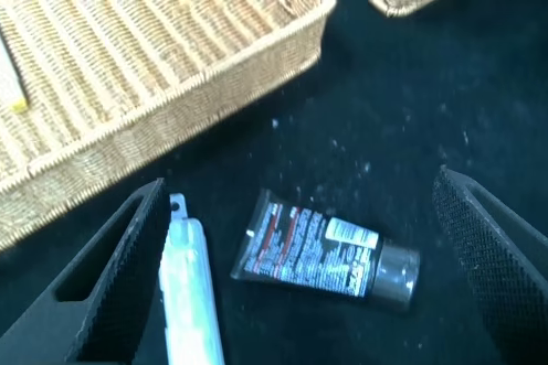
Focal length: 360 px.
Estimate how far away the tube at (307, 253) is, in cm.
26.2
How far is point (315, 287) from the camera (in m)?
0.254
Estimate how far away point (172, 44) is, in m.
0.334
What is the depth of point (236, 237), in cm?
28.6
